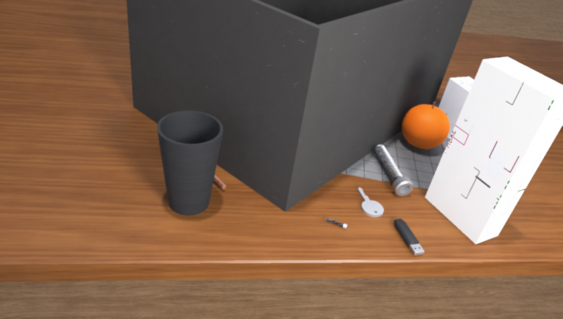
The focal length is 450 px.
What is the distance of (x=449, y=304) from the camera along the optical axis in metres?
1.354

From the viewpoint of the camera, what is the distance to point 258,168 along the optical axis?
1.737ft

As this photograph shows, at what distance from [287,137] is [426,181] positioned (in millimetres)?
243

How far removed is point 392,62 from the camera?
0.559 meters

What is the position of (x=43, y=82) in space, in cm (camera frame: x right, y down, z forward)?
(-36.6, -11.8, 69.1)

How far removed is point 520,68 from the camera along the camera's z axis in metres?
0.465

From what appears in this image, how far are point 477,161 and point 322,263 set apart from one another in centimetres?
20.8

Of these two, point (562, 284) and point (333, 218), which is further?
point (562, 284)

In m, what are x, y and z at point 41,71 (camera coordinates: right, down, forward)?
(-0.383, -0.141, 0.719)

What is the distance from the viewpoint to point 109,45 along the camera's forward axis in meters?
0.831

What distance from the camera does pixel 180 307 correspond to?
1.222 meters

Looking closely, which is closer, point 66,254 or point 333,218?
point 66,254

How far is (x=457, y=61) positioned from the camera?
1.010 metres

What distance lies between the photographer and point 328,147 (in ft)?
1.750

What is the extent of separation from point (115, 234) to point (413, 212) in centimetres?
34.9

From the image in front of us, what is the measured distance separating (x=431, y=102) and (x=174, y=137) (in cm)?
46.9

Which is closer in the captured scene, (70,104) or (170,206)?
(170,206)
